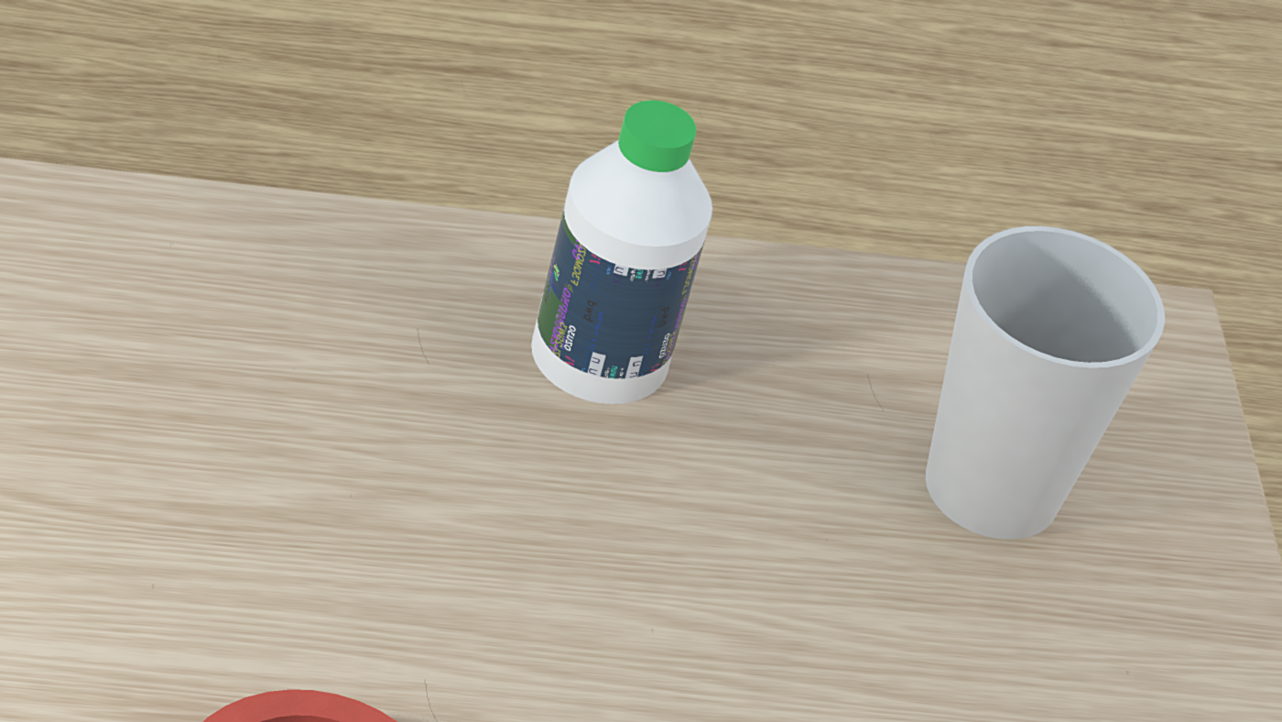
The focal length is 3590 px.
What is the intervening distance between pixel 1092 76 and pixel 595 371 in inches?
74.40

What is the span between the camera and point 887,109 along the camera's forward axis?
323.8cm

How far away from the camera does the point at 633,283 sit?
1481 millimetres

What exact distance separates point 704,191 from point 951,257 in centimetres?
163.4

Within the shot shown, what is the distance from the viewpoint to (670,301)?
1.50 metres

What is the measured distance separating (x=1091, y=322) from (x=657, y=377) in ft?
0.61

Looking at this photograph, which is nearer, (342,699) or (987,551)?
(342,699)

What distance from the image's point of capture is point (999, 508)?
1.50 meters

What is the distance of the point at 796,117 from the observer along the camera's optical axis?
3203mm

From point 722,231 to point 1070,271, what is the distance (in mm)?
1576

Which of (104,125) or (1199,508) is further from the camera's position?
(104,125)

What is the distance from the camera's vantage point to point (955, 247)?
10.222 ft

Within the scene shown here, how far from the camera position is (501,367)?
5.027 feet

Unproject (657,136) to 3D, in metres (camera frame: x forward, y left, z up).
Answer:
(1.456, -0.007, 0.091)

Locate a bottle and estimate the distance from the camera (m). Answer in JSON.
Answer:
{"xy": [624, 260], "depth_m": 1.473}

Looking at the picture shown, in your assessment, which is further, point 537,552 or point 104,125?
point 104,125

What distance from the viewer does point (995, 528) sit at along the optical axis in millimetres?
1511

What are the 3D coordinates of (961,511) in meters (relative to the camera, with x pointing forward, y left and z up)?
(1.512, -0.135, -0.063)
